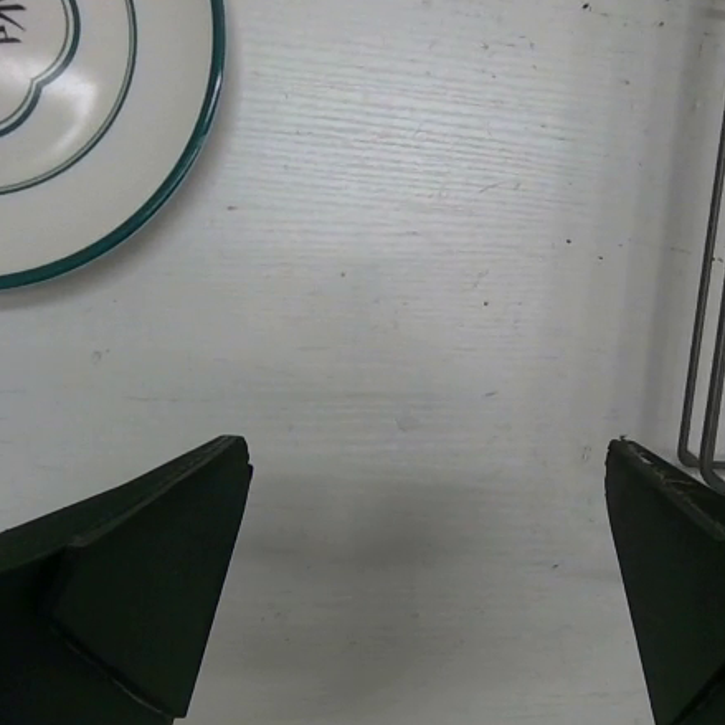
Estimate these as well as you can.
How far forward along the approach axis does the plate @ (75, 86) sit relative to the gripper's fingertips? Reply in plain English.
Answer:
Looking down the gripper's axis, the fingertips are behind the plate by 0.146 metres.
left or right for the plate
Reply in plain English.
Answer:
In the photo, the plate is found to the left of the gripper.
